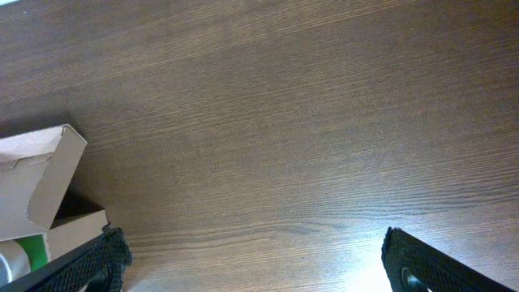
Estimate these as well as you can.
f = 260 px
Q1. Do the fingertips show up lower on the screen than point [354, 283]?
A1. nope

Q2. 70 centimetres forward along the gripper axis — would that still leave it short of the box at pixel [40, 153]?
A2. nope

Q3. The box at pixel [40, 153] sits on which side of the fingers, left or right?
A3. left

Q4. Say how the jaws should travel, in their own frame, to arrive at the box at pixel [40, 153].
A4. left 32.6 centimetres, down 10.3 centimetres, forward 27.5 centimetres

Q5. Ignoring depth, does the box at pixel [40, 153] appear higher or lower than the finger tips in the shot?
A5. higher

